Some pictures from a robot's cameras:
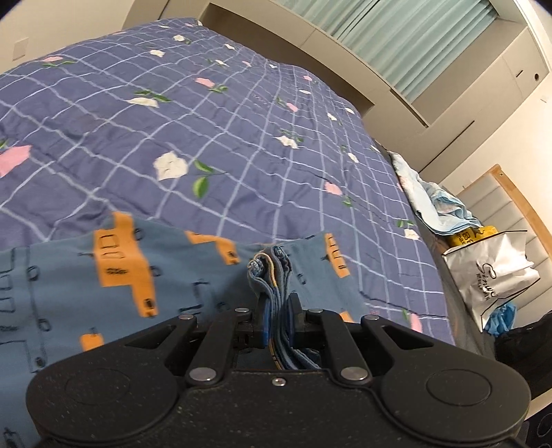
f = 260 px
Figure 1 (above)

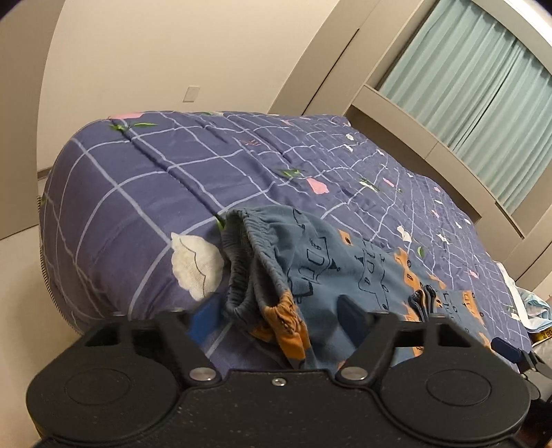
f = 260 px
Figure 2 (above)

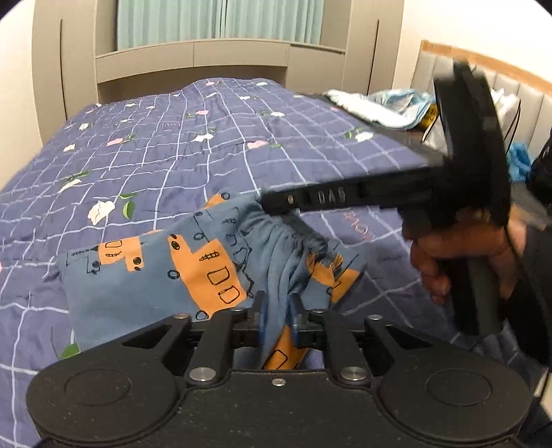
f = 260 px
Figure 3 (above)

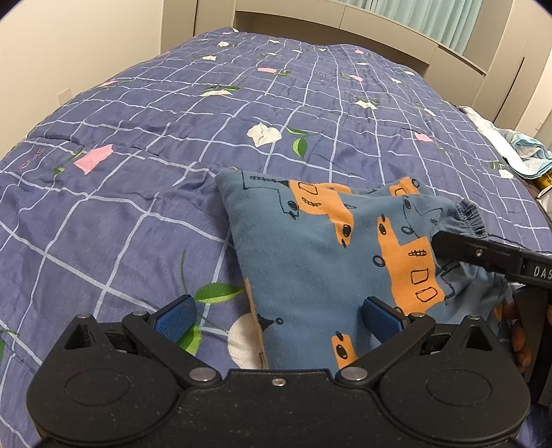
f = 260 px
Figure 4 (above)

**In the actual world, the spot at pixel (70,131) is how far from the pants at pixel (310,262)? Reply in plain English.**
34.6 centimeters

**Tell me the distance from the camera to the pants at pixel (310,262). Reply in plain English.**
I'd estimate 14.5 centimeters.

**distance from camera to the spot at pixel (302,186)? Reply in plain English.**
Somewhere near 18.8 centimeters.

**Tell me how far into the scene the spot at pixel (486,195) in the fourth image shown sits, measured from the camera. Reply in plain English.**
Roughly 31.0 centimeters.

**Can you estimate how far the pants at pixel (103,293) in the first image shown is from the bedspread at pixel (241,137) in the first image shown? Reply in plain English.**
I get 33.5 centimeters.

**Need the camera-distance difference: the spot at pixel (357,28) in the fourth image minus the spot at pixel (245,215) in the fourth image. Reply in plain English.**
It's 102.4 centimeters deeper.

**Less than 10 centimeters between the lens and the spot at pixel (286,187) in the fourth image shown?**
nope

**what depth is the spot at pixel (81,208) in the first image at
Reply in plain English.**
It's roughly 17.9 centimeters from the lens.

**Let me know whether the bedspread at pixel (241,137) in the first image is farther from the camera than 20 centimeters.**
yep

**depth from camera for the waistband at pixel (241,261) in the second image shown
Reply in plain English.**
It's about 16.8 centimeters away.

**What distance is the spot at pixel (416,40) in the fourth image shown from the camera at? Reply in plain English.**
Roughly 114.1 centimeters.

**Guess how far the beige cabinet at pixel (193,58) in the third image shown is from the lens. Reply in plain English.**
Its depth is about 133.0 centimeters.

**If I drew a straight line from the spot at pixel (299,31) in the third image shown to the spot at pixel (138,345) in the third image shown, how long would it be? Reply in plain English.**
250.7 centimeters or so.

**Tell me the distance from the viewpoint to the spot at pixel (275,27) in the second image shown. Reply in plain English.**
It's about 122.2 centimeters away.

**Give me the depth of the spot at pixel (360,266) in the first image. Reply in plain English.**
Roughly 35.6 centimeters from the viewpoint.

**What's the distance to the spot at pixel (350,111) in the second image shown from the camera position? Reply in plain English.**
181.6 centimeters.

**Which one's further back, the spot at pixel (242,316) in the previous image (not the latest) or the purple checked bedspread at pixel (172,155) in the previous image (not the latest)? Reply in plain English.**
The farther one is the purple checked bedspread at pixel (172,155) in the previous image (not the latest).

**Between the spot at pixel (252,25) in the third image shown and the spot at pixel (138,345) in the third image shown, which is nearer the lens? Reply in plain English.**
The spot at pixel (138,345) in the third image shown, by the look of it.

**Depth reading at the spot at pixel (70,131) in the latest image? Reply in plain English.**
Looks like 23.6 centimeters.

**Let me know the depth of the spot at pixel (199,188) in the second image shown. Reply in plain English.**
I'd say 21.7 centimeters.

